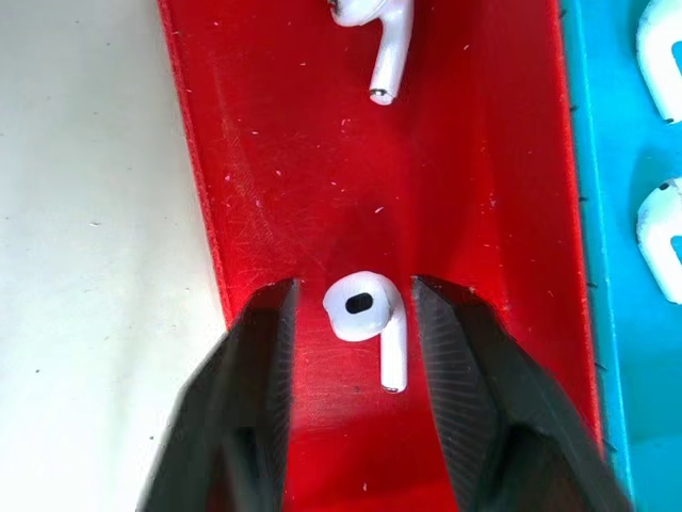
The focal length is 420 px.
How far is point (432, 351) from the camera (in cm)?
8.8
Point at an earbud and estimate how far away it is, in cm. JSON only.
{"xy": [363, 304], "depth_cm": 11.0}
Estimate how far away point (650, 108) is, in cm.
11.4
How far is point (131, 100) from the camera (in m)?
0.110
